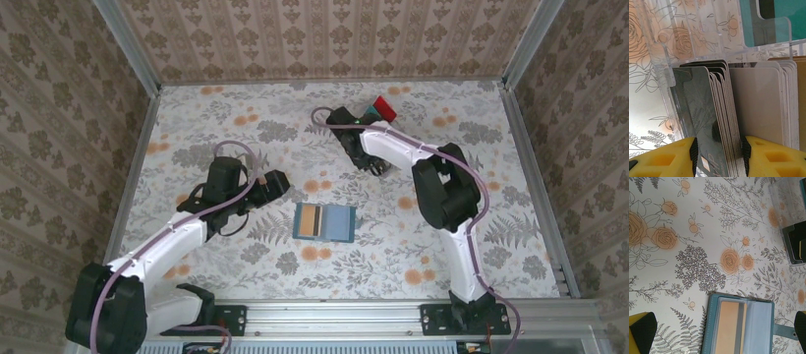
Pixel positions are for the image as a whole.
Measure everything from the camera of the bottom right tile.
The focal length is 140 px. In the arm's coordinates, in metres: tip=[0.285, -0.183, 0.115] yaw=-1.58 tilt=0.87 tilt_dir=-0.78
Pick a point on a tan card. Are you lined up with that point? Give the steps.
Tan card: at (729, 324)
Spot straight below the gripper: (671, 303)
Gap right in the image ≈ 0.082 m
Gap up in the image ≈ -0.036 m
Image right, in the arm's axes = (cos(yaw), sin(yaw)) = (cos(-1.58), sin(-1.58)) = (-0.009, -1.000)
Image up, in the arm's axes = (-sin(yaw), cos(yaw)) = (1.000, -0.009)
Move = gap right · image right + gap up · image up = 0.082 · (-0.009, -1.000) + (-0.036) · (1.000, -0.009) = (-0.037, -0.082) m
New position = tip + move = (0.285, -0.183) + (-0.037, -0.082) = (0.248, -0.265) m
Length of the move = √((-0.037)² + (-0.082)²) = 0.090 m
Lined up (within 0.02 m)? 0.090 ≥ 0.02, so no
